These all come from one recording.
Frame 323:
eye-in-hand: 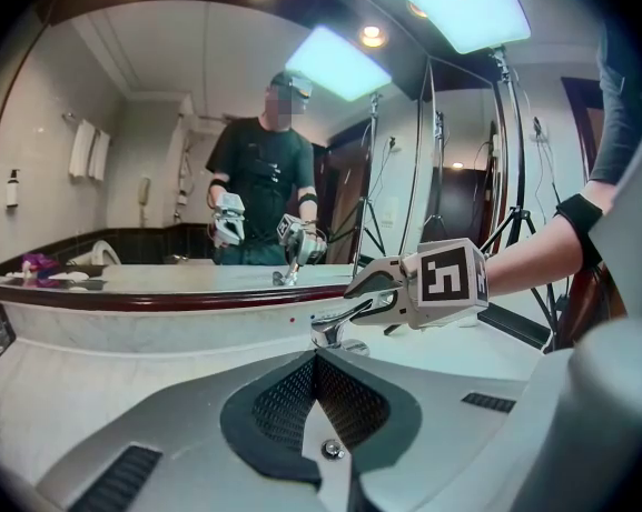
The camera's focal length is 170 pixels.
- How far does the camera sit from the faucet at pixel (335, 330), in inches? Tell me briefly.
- 10.6 inches, roughly.
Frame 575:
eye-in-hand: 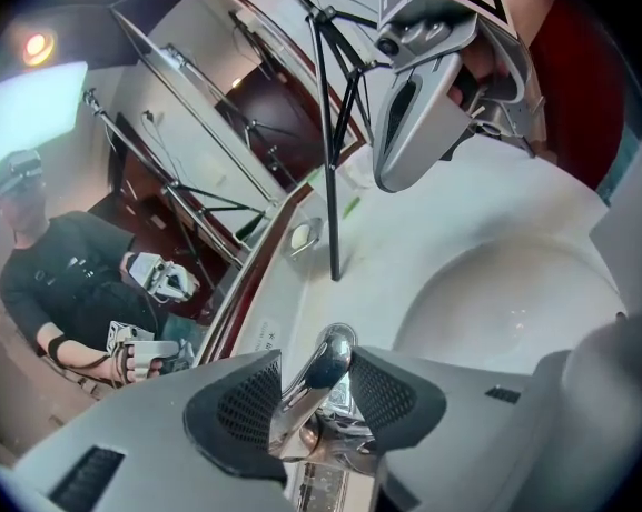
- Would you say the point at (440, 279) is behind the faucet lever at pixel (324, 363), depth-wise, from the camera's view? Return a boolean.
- True
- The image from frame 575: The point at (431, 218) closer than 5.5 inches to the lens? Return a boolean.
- False
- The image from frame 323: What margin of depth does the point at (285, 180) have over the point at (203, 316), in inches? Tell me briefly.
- Just about 22.8 inches.
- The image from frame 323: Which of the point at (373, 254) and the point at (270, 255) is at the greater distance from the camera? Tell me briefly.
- My answer is the point at (373, 254).
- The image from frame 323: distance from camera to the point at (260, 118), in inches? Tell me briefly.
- It's roughly 28.0 inches from the lens.
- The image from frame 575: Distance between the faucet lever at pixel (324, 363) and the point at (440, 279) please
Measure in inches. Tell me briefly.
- ~7.7 inches
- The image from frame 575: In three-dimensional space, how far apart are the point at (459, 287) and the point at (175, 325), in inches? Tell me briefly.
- Estimated: 35.0 inches.
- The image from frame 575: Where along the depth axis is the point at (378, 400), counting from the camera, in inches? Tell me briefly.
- The camera is 2.9 inches from the point at (378, 400).
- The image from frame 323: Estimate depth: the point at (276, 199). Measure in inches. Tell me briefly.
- Looks like 32.8 inches.
